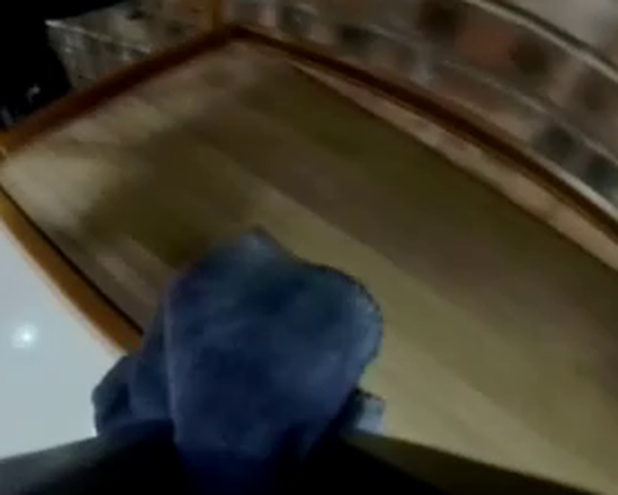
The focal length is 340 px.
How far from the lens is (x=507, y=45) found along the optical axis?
25.7cm

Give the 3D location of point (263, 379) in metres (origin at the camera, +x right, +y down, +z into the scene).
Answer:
(-0.011, 0.034, 0.081)

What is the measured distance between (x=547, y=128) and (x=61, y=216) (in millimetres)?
383

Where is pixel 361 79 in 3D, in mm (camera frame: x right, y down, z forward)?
(48, -143, 279)

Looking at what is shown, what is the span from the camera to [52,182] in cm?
14.9

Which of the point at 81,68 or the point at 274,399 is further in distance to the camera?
the point at 81,68

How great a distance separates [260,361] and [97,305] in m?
0.085

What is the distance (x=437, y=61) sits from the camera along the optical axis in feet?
0.977

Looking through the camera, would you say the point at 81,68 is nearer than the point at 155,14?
No

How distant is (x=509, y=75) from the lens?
272 mm

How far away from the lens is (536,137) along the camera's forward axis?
293 mm

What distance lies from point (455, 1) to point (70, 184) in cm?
32.9

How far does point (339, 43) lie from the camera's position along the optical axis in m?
0.333

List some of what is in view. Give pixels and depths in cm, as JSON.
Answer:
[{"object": "bunched blue cloth", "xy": [251, 355], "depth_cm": 8.4}]

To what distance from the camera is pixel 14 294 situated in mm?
515

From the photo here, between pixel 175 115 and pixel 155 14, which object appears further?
pixel 155 14

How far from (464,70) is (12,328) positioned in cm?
80.1

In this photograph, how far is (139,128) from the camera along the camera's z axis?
7.80 inches
